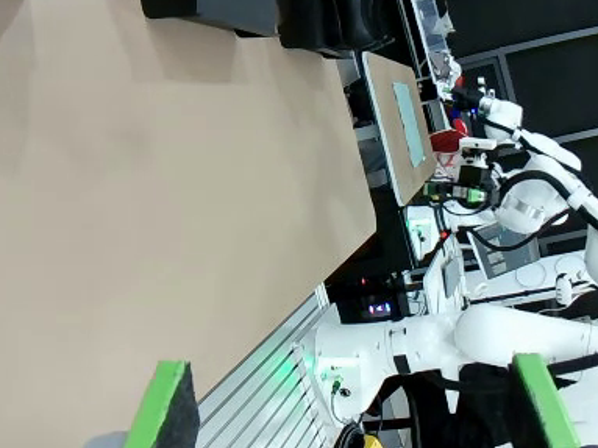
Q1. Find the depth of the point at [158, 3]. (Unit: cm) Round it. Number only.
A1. 55

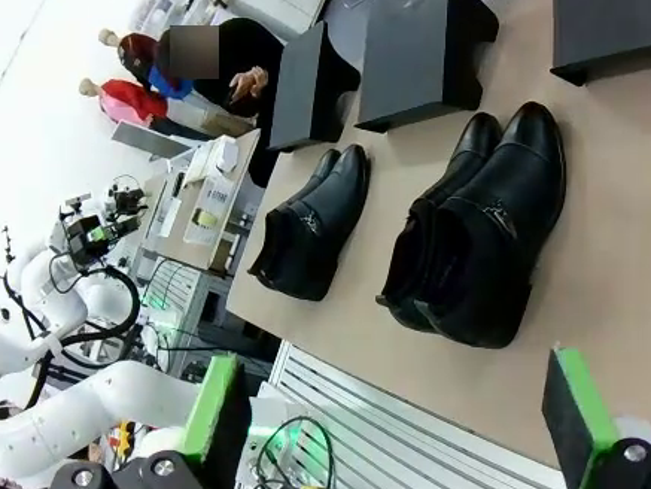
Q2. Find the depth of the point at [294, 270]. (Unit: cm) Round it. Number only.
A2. 83

